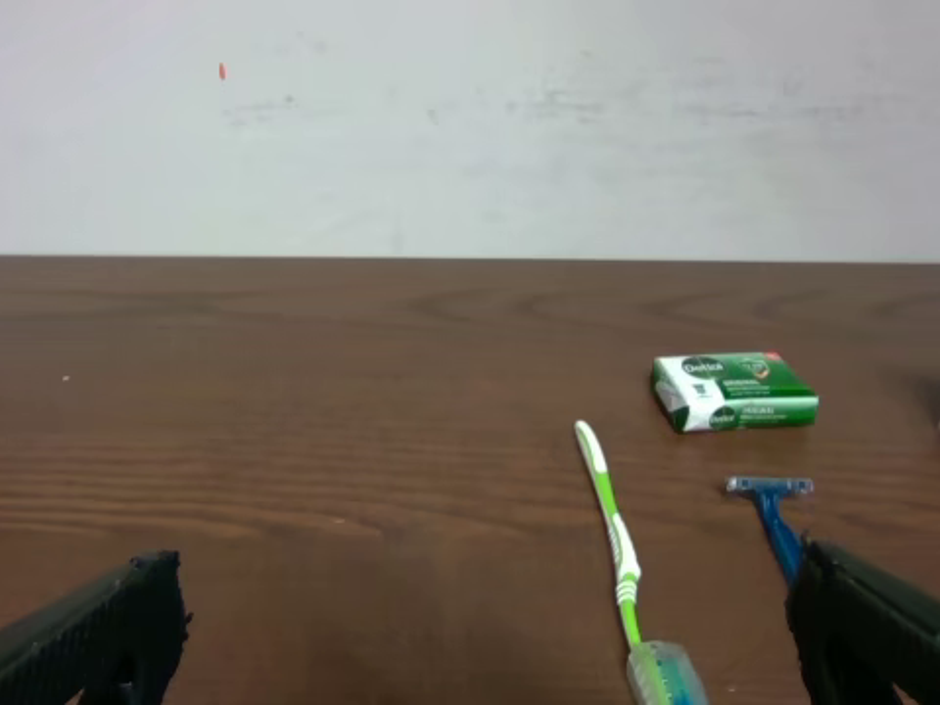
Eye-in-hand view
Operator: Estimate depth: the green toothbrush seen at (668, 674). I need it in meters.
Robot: about 0.245 m
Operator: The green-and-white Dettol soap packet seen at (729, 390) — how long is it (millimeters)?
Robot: about 93 mm
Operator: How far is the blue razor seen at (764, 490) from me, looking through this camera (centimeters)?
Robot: about 33.9 cm
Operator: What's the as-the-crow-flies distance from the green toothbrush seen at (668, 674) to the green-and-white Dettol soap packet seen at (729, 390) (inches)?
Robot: about 7.5 in
